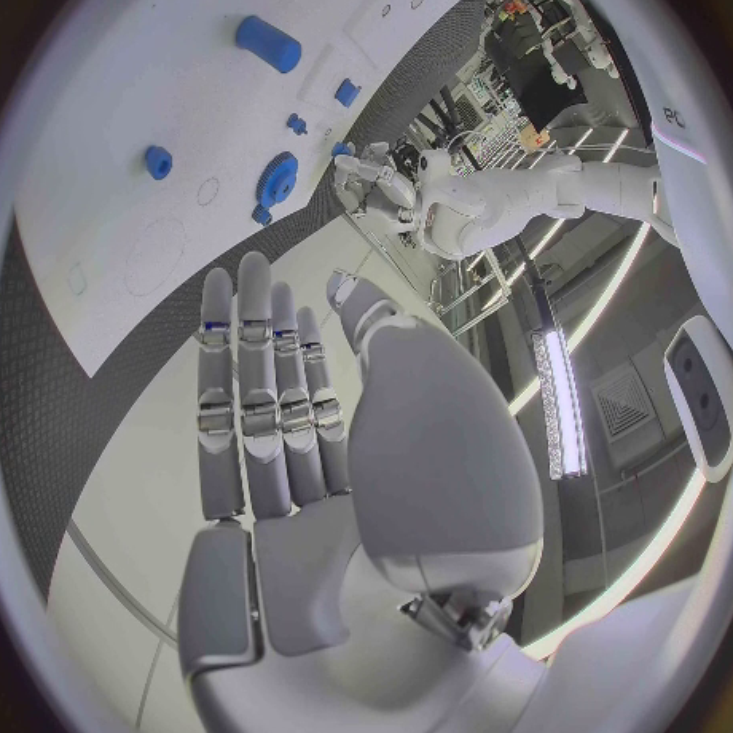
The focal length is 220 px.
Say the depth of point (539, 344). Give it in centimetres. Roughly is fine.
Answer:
approximately 58 cm
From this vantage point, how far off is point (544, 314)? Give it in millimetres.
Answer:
approximately 589 mm
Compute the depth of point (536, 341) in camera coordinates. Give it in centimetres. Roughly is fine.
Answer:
approximately 59 cm
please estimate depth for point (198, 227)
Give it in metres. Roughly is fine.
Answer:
approximately 0.16 m
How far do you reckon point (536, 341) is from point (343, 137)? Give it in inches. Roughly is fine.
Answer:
approximately 28 in
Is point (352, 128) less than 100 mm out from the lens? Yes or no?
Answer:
no
